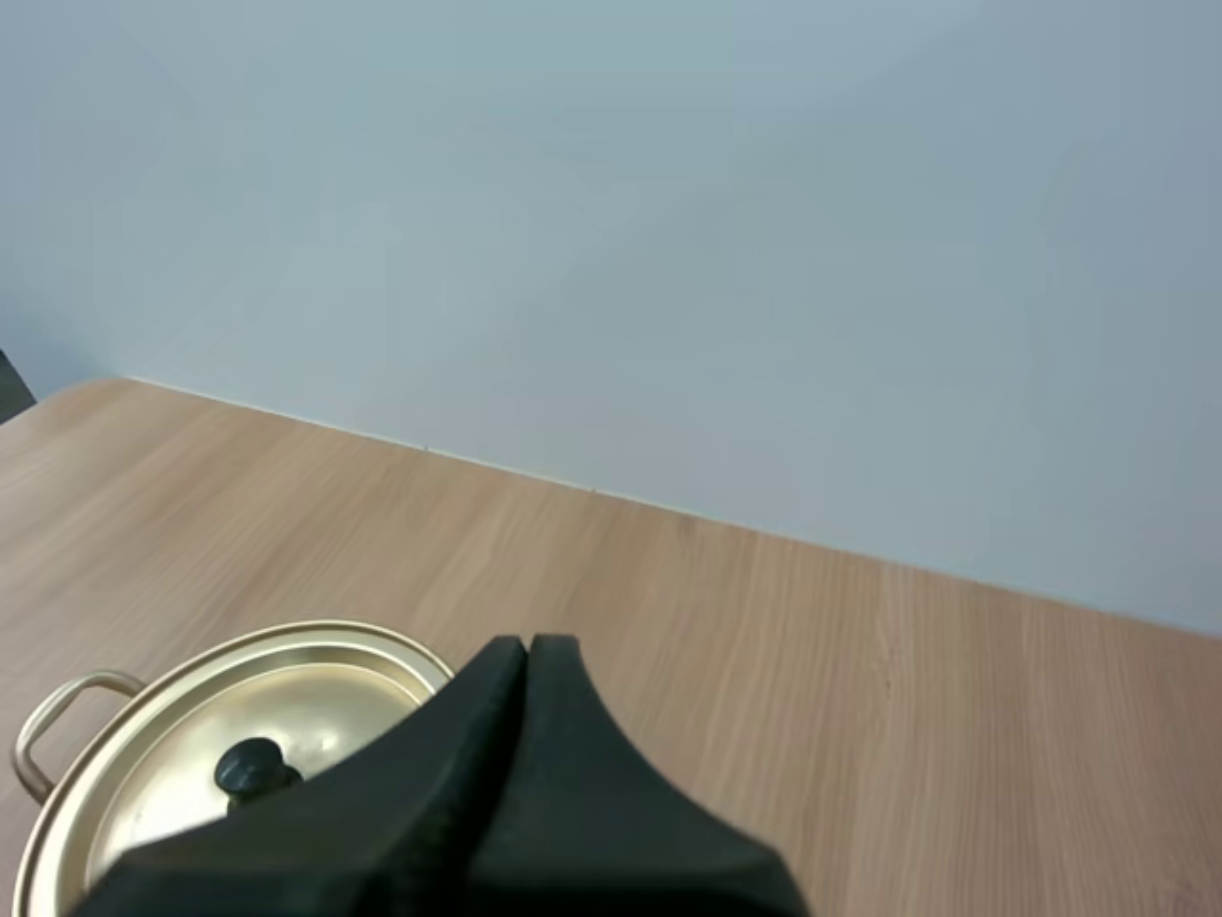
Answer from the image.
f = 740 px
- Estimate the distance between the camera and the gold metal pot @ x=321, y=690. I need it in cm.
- Looks like 32.9 cm.
